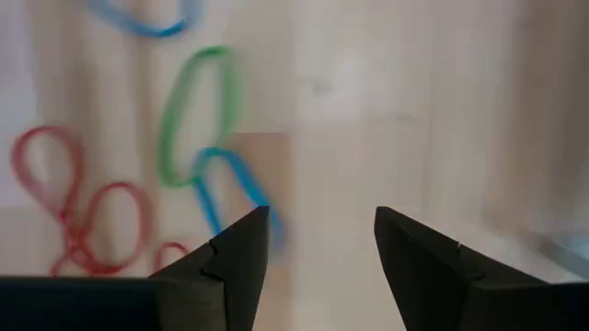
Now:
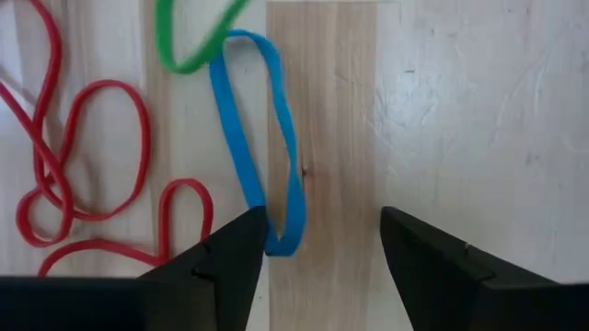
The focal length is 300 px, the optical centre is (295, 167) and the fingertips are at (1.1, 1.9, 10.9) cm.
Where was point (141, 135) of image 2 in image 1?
[139, 218]
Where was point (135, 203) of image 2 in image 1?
[135, 261]
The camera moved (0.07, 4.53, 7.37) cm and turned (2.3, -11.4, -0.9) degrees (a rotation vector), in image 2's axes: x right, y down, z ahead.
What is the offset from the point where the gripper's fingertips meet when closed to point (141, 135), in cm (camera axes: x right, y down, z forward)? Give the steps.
In image 1: (139, 218)
Lens distortion: small
Without the rotation = (139, 218) rotated by (-2.3, 11.4, 0.9) degrees = (207, 224)
Disparity in y = 224 - 135 = 89 px
Pixels from centre = 224 - 167 = 57 px
Depth = (focal length * move down - pixels from centre * move ahead) / disparity = (300 * 4.53 - 57 * 7.37) / 89 = (1359 - 420.09) / 89 = 938.91 / 89 = 10.5 cm
Right of the camera = (x - centre x) * depth / focal length = (141 - 295) * 10.5 / 300 = -5.4 cm
Down from the camera = (y - centre y) * depth / focal length = (135 - 167) * 10.5 / 300 = -1.1 cm
Offset = (right, down, depth) - fingertips = (-5.4, -1.1, 10.5) - (1.1, 1.9, 10.9) = (-6.5, -3.0, -0.4) cm
Would the fingertips close on that exact spot? no
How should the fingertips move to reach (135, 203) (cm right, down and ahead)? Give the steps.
In image 1: (135, 261)
Lens distortion: small
Without the rotation = (135, 261) rotated by (-2.3, 11.4, 0.9) degrees = (202, 264)
Disparity in x = 202 - 135 = 67 px
Pixels from centre = 202 - 295 = -93 px
Depth = (focal length * move right - pixels from centre * move ahead) / disparity = (300 * 0.07 - (-93) * 7.37) / 67 = (21 - (-685.41)) / 67 = 706.41 / 67 = 10.5 cm
Right of the camera = (x - centre x) * depth / focal length = (135 - 295) * 10.5 / 300 = -5.6 cm
Down from the camera = (y - centre y) * depth / focal length = (203 - 167) * 10.5 / 300 = 1.3 cm
Offset = (right, down, depth) - fingertips = (-5.6, 1.3, 10.5) - (1.1, 1.9, 10.9) = (-6.7, -0.6, -0.4) cm
Would the fingertips close on that exact spot? no
